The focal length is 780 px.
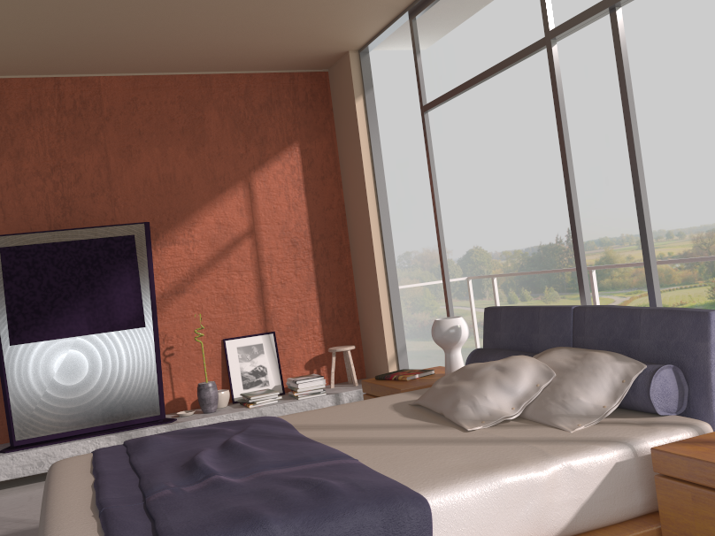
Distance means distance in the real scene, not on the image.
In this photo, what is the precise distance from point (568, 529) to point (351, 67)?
16.4 feet

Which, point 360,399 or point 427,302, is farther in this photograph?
point 427,302

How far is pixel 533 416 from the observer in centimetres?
310

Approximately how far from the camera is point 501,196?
2315 centimetres

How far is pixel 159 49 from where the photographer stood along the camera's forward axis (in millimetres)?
6091

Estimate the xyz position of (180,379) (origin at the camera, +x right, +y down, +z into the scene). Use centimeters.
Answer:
(-148, 93, 668)

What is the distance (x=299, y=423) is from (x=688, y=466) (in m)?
1.88

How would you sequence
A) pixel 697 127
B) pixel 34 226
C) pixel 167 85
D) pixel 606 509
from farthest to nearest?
pixel 697 127 → pixel 167 85 → pixel 34 226 → pixel 606 509

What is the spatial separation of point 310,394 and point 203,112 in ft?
8.54

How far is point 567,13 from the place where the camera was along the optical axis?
2234cm

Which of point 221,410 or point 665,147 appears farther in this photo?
point 665,147

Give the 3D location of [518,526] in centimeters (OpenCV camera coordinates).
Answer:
(50, 80, 243)

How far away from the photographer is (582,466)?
2.53 m

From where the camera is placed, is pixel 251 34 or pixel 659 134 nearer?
pixel 251 34

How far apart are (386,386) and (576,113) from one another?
19.5m

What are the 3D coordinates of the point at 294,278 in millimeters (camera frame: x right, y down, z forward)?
(-566, 90, 7067)

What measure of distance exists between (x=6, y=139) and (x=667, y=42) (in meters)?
19.7

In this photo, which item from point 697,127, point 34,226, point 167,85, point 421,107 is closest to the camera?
point 421,107

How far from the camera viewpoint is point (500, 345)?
13.9 feet

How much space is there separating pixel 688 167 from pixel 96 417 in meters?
19.4

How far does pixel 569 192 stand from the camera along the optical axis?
4.23 metres

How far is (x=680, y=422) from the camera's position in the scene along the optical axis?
2.78 m

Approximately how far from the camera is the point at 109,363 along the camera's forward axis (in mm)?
6054
